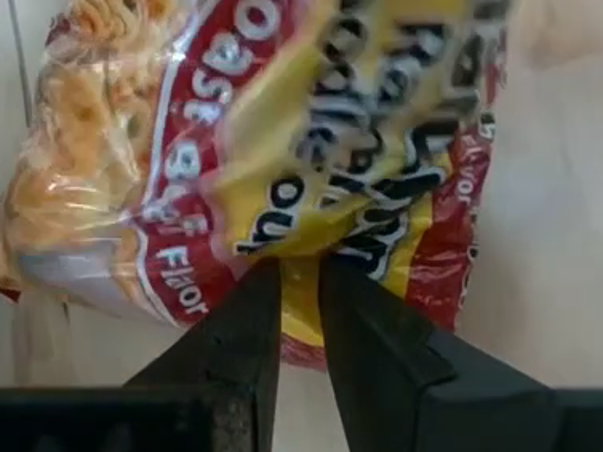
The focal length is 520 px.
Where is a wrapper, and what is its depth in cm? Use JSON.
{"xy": [272, 72], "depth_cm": 7.6}
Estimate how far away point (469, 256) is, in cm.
9.6
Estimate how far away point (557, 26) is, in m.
0.114
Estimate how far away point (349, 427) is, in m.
0.086
